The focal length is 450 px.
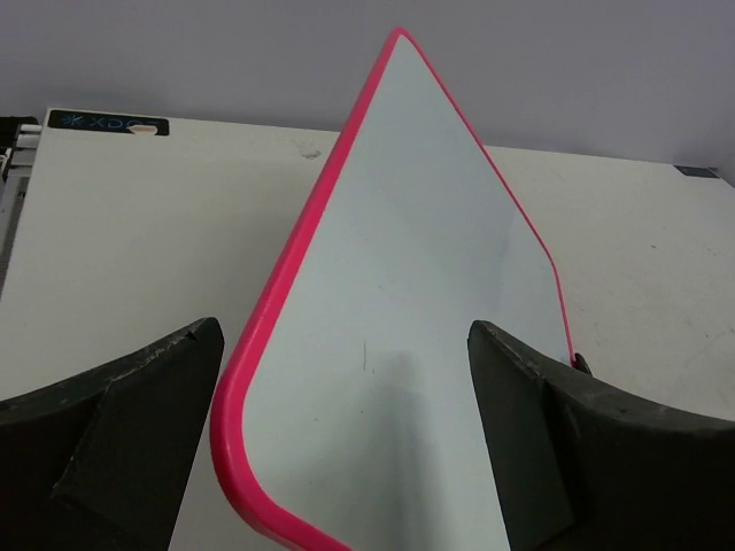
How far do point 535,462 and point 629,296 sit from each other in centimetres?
49.0

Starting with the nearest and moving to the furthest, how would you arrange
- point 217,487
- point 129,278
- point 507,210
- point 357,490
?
point 357,490
point 217,487
point 129,278
point 507,210

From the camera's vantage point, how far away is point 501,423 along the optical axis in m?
0.116

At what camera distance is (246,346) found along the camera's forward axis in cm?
11.4

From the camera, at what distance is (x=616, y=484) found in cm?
6.4

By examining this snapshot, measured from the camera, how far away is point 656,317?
49.0 cm

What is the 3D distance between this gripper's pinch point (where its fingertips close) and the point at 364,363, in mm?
13

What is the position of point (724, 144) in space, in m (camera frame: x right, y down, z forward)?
(0.696, -0.259, 0.850)

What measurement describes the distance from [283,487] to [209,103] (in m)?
0.504

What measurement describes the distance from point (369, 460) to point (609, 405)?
7.7 cm

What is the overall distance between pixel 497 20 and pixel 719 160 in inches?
25.65

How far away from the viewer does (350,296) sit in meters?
0.157

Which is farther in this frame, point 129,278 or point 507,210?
point 507,210

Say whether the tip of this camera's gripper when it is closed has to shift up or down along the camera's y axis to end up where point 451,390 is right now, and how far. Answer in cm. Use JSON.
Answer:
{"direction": "down", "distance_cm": 3.0}

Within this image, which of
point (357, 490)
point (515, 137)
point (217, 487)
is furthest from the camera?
point (515, 137)

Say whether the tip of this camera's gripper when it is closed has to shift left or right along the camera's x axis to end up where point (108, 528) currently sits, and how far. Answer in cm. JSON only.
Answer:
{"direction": "left", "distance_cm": 4.4}

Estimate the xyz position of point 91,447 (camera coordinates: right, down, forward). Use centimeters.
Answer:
(-4.8, 3.0, 8.1)

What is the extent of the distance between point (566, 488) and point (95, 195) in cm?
42.8

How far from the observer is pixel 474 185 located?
1.092 ft

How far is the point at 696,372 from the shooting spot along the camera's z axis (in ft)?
1.459

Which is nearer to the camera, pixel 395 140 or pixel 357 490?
pixel 357 490

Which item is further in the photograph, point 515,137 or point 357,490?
point 515,137

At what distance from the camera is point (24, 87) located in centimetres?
44.5

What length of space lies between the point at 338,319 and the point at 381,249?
49 mm

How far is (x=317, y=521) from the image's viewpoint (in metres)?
0.111

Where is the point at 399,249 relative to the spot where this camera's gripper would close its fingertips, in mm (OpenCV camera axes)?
(23, -30, 49)

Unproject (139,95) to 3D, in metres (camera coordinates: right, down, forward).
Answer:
(-0.239, -0.201, 0.488)
